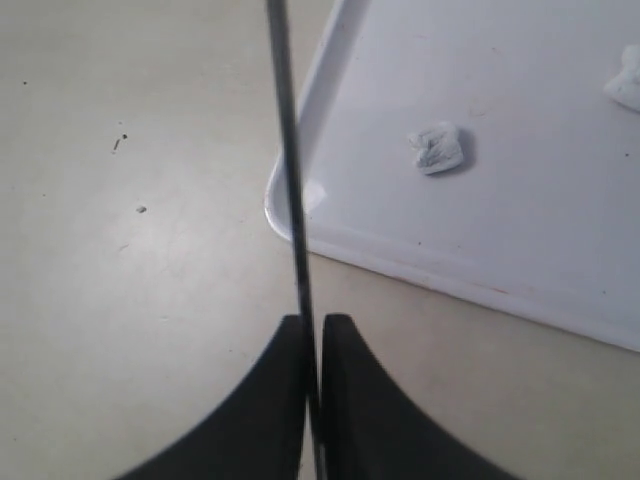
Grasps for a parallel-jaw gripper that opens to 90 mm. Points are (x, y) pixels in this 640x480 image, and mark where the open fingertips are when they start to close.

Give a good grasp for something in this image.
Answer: [[393, 162], [481, 135]]

